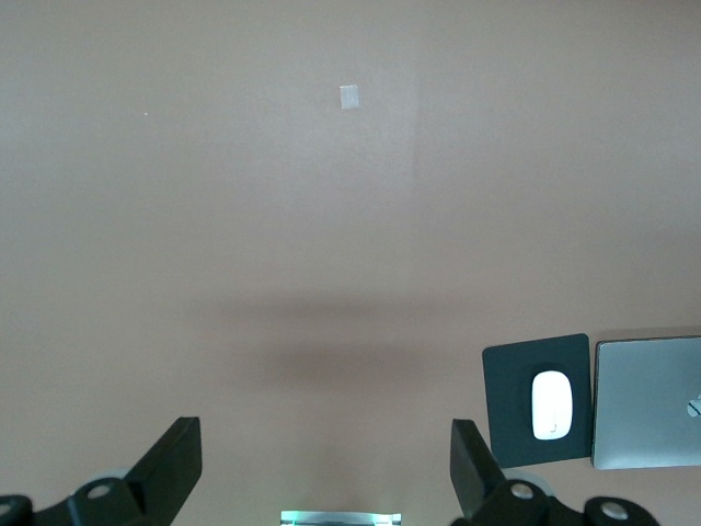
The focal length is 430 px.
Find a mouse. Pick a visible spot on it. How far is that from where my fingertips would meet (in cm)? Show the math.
Where the fingertips would meet: at (327, 428), depth ≈ 16.4 cm
Mouse: at (552, 406), depth ≈ 63.5 cm
Forward = object depth − fingertip depth = 63.5 − 16.4 = 47.1 cm
Right of the fingertips ≈ 30.9 cm
Down from the fingertips ≈ 14.6 cm
Total distance = √(forward² + right² + down²) = √(47.1² + 30.9² + 14.6²) = 58.2 cm
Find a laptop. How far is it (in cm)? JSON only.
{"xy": [653, 400], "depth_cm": 64.5}
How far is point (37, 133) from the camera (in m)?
0.58
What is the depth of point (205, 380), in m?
0.64
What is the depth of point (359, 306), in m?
0.62
